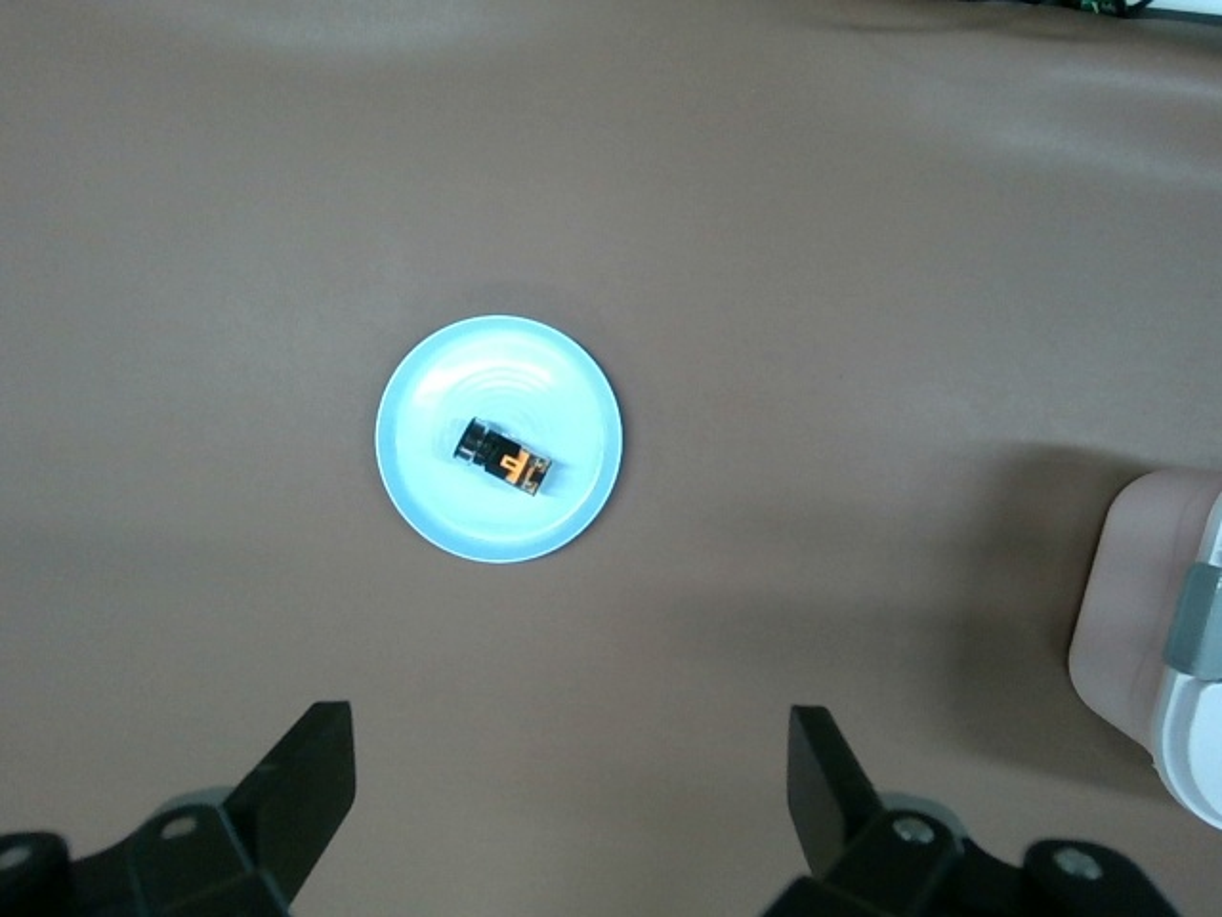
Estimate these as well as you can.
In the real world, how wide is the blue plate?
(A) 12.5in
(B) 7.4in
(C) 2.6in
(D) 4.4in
B
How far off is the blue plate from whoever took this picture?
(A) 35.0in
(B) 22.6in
B
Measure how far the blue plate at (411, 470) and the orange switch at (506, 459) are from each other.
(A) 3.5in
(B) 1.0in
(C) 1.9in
A
